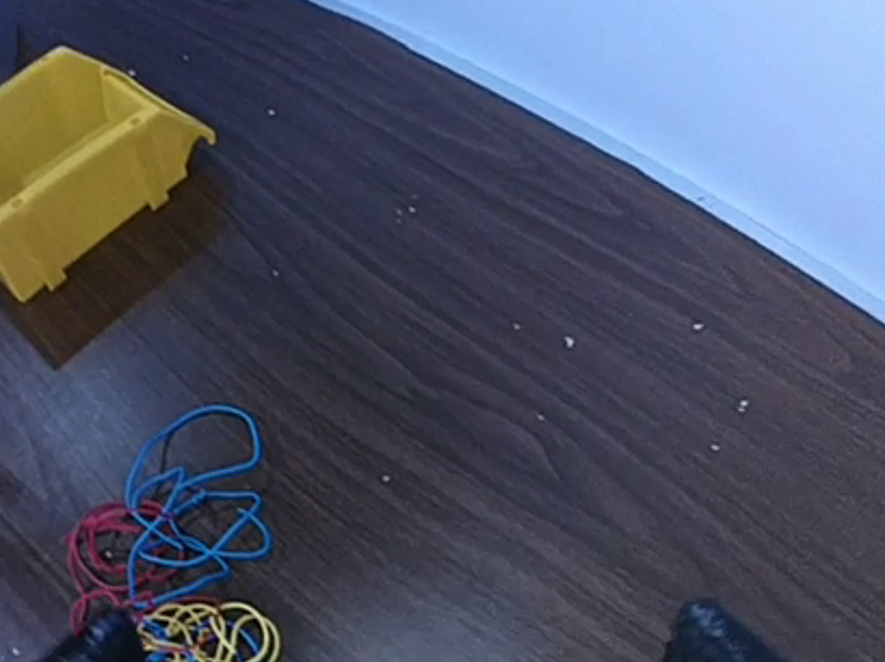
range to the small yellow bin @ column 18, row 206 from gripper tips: 0.366 m.
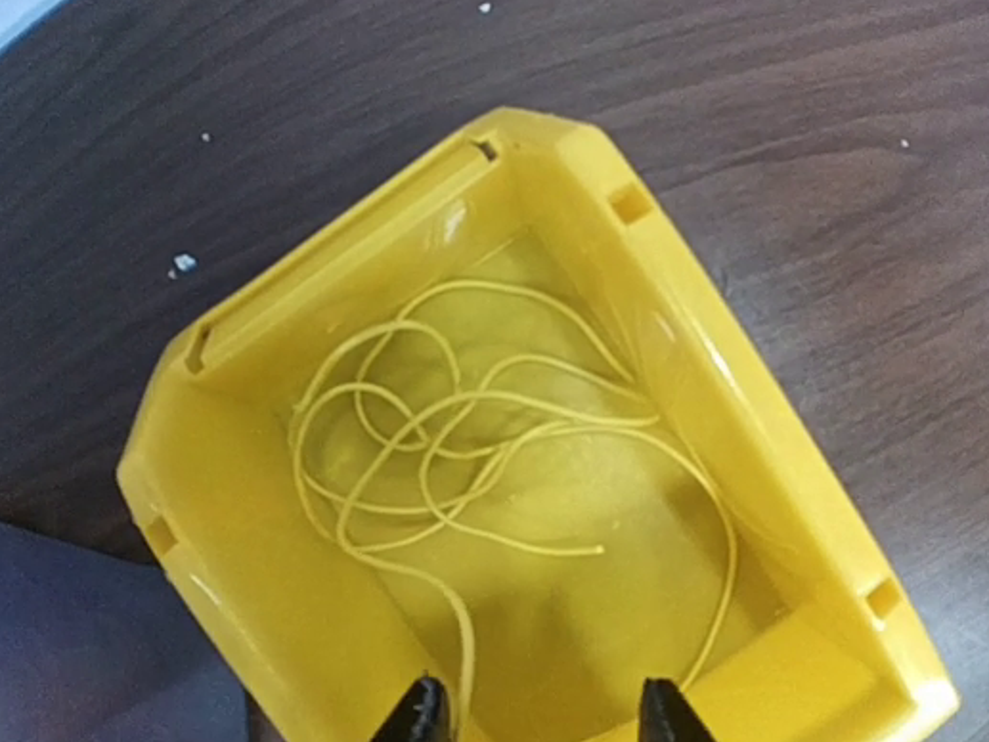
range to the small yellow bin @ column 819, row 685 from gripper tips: 0.079 m.
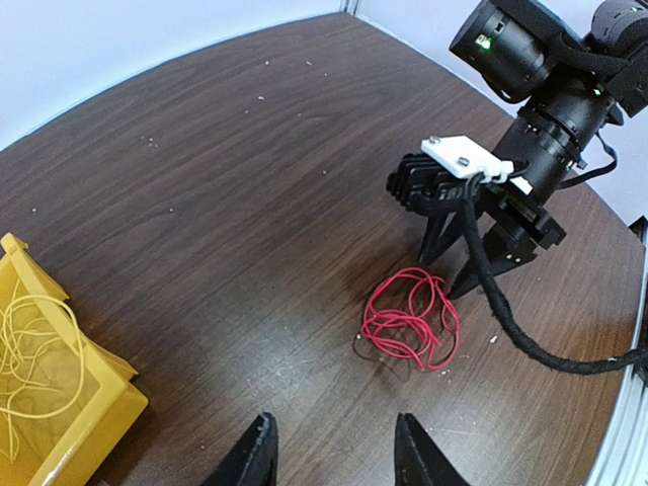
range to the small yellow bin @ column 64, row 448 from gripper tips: 0.140 m.
